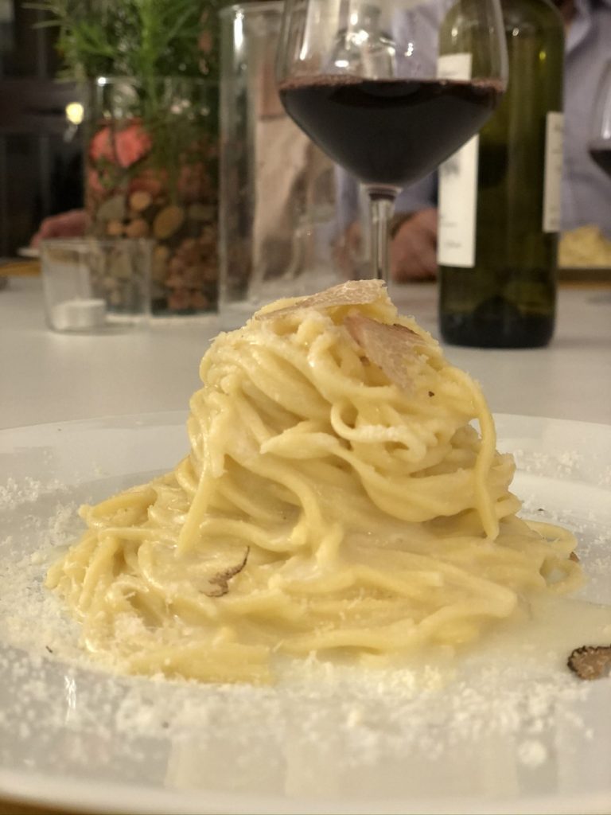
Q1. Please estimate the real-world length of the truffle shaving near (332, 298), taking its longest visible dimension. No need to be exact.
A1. That's around 4 centimeters.

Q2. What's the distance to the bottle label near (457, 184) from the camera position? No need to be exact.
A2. The camera is 78 centimeters from the bottle label near (457, 184).

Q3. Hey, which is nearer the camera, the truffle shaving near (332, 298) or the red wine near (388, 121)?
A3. The truffle shaving is the nearer one.

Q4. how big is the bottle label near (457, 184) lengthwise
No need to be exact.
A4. 10 centimeters or so.

